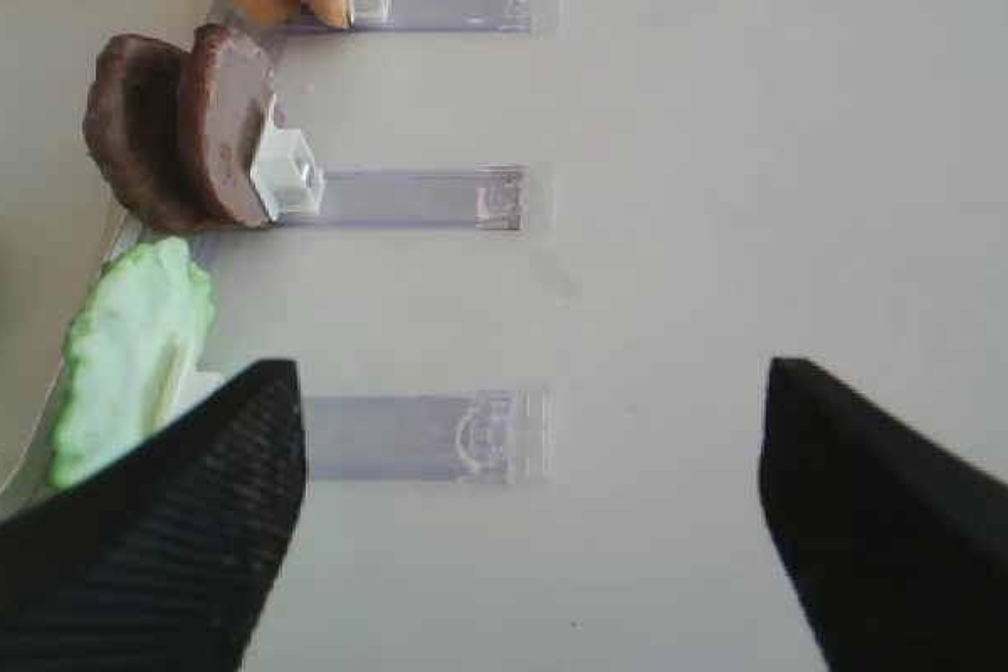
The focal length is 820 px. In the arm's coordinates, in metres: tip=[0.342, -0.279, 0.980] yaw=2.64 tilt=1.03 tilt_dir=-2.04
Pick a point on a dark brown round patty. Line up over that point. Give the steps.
Dark brown round patty: pixel (229, 76)
Spot straight below the gripper: (560, 670)
Offset right in the image ≈ -0.135 m
Offset up in the image ≈ 0.215 m
Image right, in the arm's axes = (cos(yaw), sin(yaw)) = (cos(2.64), sin(2.64)) = (-0.877, 0.481)
Image up, in the arm's axes = (-sin(yaw), cos(yaw)) = (-0.481, -0.877)
Move = offset right × image right + offset up × image up = -0.135 × (-0.877, 0.481) + 0.215 × (-0.481, -0.877) = (0.015, -0.253) m
New position = tip + move = (0.342, -0.279) + (0.015, -0.253) = (0.357, -0.532) m
Length of the move = √(0.015² + (-0.253)²) = 0.253 m
Lined up before moving (within 0.02 m)? 0.253 ≥ 0.02, so no
